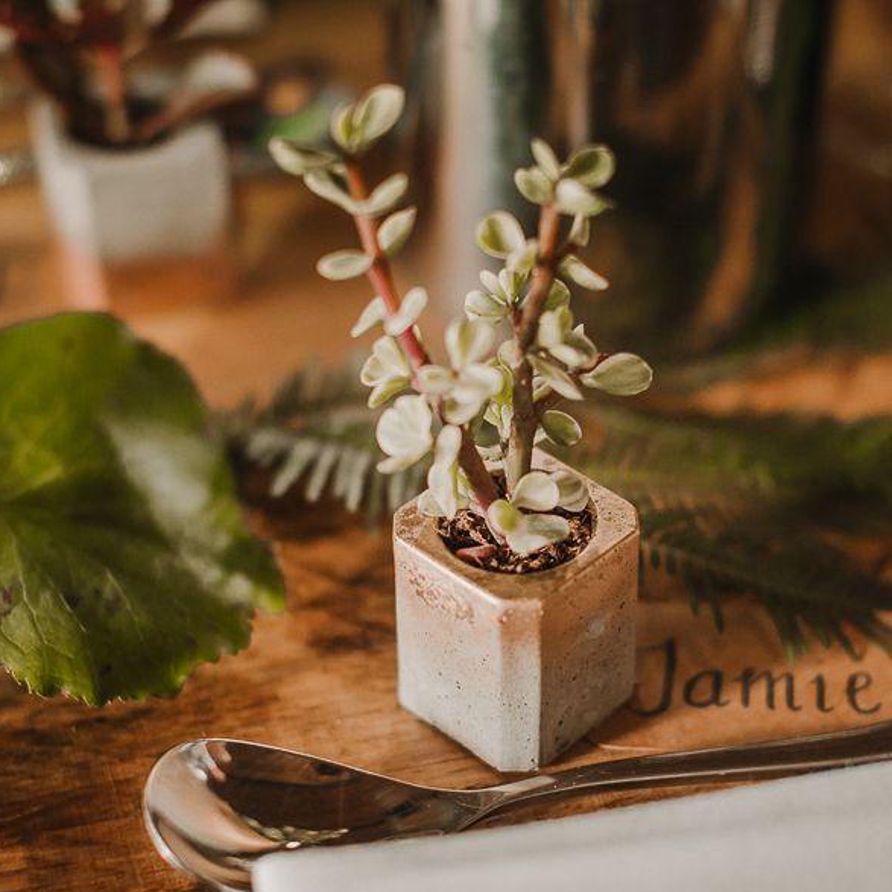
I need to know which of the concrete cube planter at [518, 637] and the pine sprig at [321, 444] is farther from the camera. The pine sprig
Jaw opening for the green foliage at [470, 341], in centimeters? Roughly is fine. Approx. 7 centimeters
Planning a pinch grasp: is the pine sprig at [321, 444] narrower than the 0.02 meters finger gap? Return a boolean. False
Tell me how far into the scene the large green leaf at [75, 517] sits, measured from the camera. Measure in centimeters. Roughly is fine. Approx. 41 centimeters
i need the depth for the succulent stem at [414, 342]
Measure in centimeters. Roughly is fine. Approx. 34 centimeters
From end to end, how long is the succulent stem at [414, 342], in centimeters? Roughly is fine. Approx. 7 centimeters
